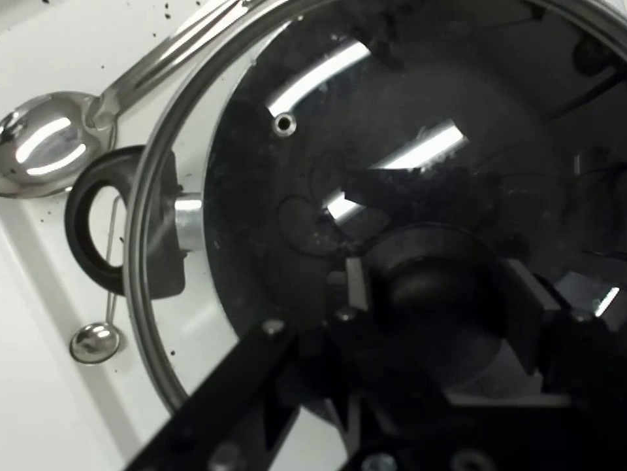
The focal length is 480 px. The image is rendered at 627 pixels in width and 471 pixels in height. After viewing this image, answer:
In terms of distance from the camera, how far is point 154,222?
22.0cm

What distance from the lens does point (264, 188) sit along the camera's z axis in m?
0.219

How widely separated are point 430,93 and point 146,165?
0.127 meters

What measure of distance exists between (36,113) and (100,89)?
1.95 inches

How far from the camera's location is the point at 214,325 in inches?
15.35

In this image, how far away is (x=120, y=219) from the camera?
1.259ft

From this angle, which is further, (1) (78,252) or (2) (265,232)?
(1) (78,252)

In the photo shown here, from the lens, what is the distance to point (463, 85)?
20.4 centimetres

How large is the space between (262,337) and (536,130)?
15.8 cm

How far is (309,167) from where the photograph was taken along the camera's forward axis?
216 mm

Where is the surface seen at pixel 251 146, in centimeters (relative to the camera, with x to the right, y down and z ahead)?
(-2.8, -4.0, 21.7)

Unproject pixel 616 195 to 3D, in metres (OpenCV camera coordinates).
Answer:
(0.135, -0.018, 0.207)

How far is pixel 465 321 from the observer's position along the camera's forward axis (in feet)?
0.515

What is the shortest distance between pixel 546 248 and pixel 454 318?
8.3 centimetres

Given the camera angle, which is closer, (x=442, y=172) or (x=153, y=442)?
(x=153, y=442)

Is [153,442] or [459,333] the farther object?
[459,333]

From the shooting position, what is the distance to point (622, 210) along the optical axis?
20.7cm
